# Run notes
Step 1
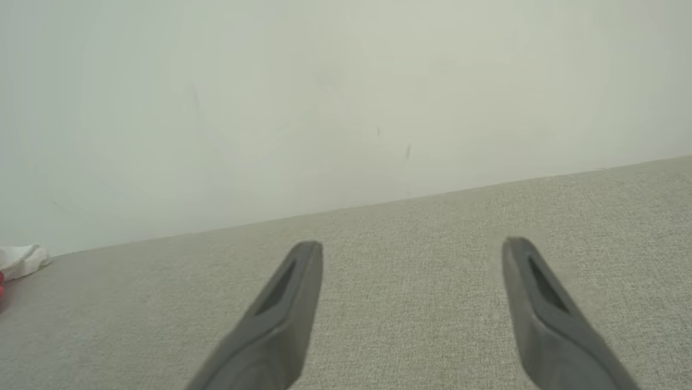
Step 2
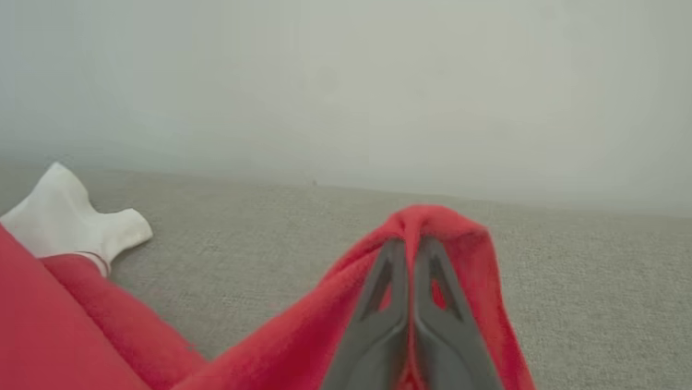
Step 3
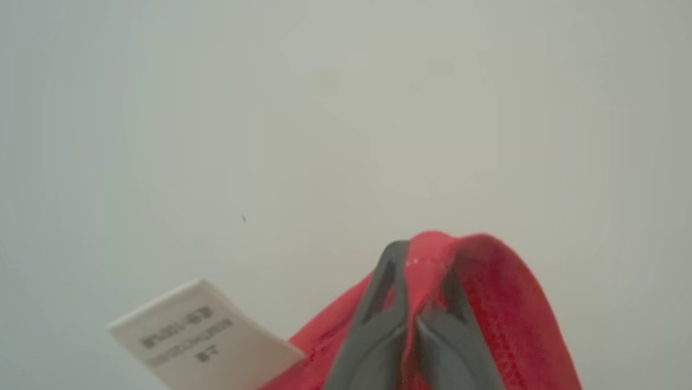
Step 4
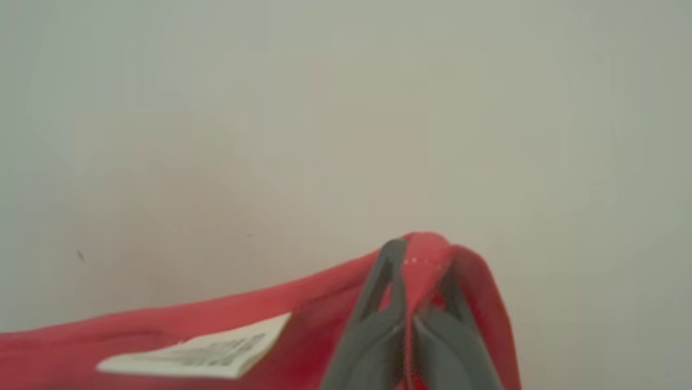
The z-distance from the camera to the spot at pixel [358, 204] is 33.8 centimeters.
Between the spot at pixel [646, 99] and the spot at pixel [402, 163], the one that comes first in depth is the spot at pixel [646, 99].
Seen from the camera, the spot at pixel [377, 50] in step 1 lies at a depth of 58.8 centimeters.
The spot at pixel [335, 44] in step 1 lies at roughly 60.0 centimeters from the camera.
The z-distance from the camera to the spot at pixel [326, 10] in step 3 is 49.2 centimeters.
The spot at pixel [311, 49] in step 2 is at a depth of 47.0 centimeters.
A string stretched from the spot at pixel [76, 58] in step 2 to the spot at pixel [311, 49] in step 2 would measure 26.2 centimeters.
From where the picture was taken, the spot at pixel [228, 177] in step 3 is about 57.5 centimeters away.
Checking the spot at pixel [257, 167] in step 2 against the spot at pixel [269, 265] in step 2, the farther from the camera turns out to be the spot at pixel [257, 167] in step 2.
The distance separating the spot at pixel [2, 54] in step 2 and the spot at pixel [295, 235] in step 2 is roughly 44.1 centimeters.
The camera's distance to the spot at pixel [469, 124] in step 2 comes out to 45.8 centimeters.
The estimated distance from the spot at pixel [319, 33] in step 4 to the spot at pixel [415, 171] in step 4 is 12.4 centimeters.
